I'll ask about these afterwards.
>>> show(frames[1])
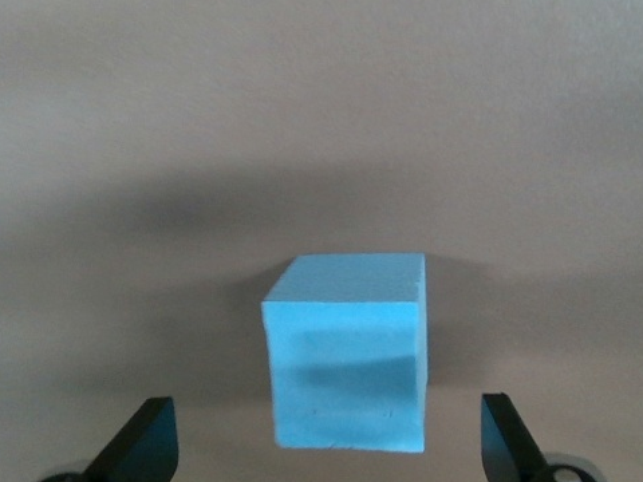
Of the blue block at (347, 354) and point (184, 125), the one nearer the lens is the blue block at (347, 354).
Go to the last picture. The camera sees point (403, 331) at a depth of 7 inches.
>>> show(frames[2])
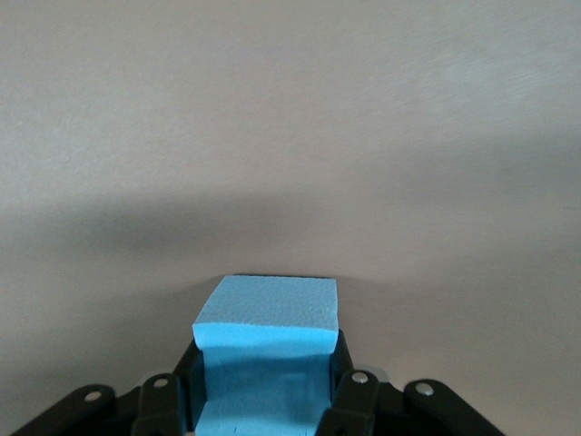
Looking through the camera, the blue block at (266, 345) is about 5 inches away.
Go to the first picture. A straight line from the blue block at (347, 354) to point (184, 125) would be 5 inches long.
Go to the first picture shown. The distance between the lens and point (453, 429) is 10 inches.
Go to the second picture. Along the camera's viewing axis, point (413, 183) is 7 inches out.
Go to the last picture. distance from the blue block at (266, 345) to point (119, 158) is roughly 5 inches
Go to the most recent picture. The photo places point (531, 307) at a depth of 7 inches.
